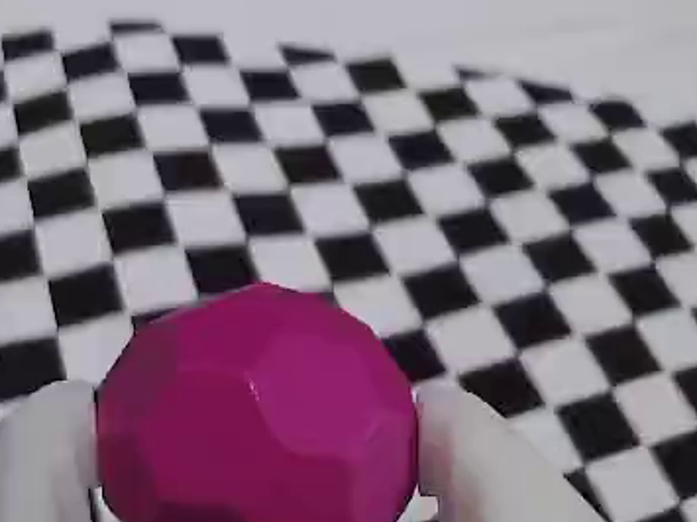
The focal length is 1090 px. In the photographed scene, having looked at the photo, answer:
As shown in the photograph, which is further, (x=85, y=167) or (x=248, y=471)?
(x=85, y=167)

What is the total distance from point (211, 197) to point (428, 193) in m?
0.068

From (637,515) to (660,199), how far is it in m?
0.127

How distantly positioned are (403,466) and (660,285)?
222 mm

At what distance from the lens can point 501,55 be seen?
0.397 metres

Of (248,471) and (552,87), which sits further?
(552,87)

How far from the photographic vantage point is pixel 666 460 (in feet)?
0.902

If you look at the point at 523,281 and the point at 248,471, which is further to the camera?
the point at 523,281

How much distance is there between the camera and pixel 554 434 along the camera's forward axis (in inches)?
10.94

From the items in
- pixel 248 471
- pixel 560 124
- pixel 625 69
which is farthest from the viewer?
pixel 625 69

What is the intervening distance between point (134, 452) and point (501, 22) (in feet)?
1.085

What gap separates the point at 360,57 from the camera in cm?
38.6

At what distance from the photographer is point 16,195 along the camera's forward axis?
31.7 centimetres

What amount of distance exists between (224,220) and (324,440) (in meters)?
0.212

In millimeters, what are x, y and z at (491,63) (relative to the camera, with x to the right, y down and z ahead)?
(53, -73, 394)

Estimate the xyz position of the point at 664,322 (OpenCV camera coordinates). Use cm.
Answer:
(9.4, 1.9, 31.0)

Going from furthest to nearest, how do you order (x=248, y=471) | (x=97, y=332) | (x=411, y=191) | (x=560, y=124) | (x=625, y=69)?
(x=625, y=69) → (x=560, y=124) → (x=411, y=191) → (x=97, y=332) → (x=248, y=471)

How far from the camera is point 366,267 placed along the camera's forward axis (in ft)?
1.032

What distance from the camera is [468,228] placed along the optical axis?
330 mm

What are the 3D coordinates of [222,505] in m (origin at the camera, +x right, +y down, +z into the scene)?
(-0.013, 0.026, 0.111)

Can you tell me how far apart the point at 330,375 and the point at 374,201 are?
22.1cm

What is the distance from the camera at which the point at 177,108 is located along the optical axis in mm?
350

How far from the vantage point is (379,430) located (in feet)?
0.381
